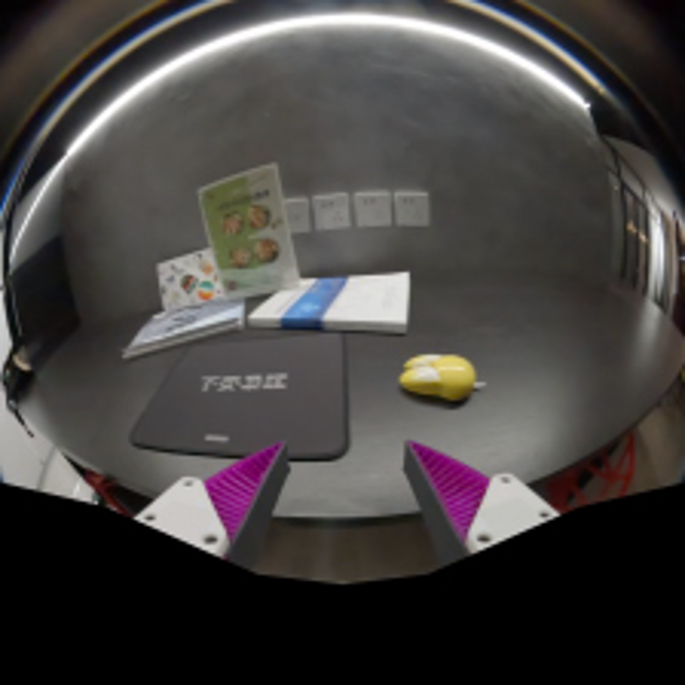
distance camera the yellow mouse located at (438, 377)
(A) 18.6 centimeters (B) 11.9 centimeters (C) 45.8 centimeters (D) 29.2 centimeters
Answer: D
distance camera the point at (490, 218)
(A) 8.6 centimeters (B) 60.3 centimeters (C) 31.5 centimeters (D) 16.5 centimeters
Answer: B
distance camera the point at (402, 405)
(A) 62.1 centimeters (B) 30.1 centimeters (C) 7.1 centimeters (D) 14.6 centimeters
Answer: B
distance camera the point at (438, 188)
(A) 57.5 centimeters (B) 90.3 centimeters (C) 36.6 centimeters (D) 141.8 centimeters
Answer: A
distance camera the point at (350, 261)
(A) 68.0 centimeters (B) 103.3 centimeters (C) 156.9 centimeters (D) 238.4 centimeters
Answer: A
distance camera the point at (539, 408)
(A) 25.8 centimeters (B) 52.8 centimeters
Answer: A
